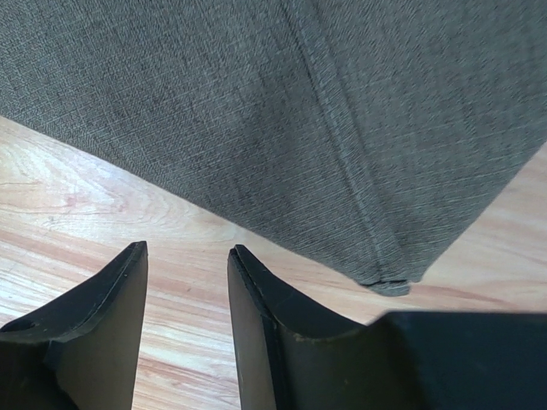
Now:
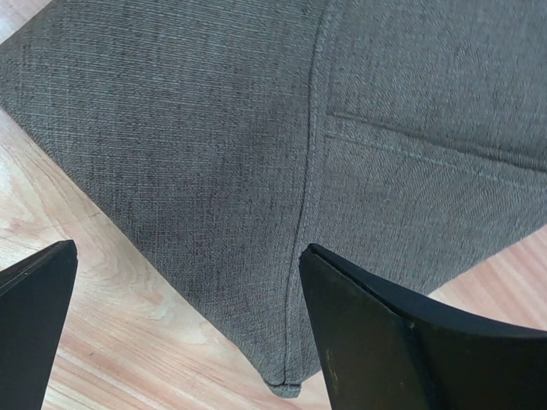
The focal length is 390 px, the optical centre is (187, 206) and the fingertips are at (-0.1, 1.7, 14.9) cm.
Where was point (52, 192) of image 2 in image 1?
[79, 160]
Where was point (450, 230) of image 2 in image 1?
out of view
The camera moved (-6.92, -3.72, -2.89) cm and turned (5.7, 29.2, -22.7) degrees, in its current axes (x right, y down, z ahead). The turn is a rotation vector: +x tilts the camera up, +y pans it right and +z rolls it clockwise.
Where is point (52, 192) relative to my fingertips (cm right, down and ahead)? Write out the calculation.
Match in image 1: (79, 160)
Lens distortion: small
With the camera's turn undone = (79, 160) rotated by (-5.7, -29.2, 22.7) degrees = (-156, 93)
Parallax in x = -156 - 52 = -208 px
Pixels from centre = -156 - 187 = -343 px
Depth = (focal length * move right - pixels from centre * move ahead) / parallax = (390 * (-6.92) - (-343) * (-2.89)) / (-208) = (-2698.8 - 991.27) / (-208) = -3690.07 / (-208) = 17.7 cm
Right of the camera = (x - centre x) * depth / focal length = (52 - 187) * 17.7 / 390 = -6.1 cm
Down from the camera = (y - centre y) * depth / focal length = (192 - 206) * 17.7 / 390 = -0.6 cm
From the fingertips = (right, down, depth) - fingertips = (-6.1, -0.6, 17.7) - (-0.1, 1.7, 14.9) = (-6.0, -2.3, 2.8) cm
Is that point where the fingertips would close? no
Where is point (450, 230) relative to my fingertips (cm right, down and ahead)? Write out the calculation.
Match in image 1: out of view, so can't triangulate
Depth by eye: about 21.6 cm
Right of the camera: about 14.8 cm
Down from the camera: about 1.3 cm
From the fingertips = (right, down, depth) - fingertips = (14.8, 1.3, 21.6) - (-0.1, 1.7, 14.9) = (14.9, -0.4, 6.7) cm
Is that point where the fingertips would close? no
